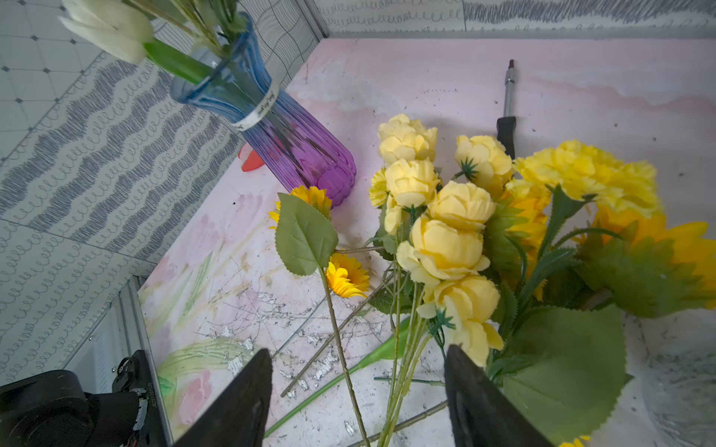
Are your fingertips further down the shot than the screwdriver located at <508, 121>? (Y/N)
Y.
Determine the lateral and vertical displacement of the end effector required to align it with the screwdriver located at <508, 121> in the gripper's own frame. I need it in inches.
6.8 inches right, then 2.1 inches up.
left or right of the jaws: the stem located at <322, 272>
Left.
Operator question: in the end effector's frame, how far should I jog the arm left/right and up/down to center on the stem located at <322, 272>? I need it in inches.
1.6 inches left, then 3.6 inches down.
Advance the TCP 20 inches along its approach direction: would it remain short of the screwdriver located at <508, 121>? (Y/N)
N.
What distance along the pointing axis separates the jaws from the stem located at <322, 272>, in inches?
6.6 inches.
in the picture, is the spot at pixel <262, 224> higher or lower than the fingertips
Higher.
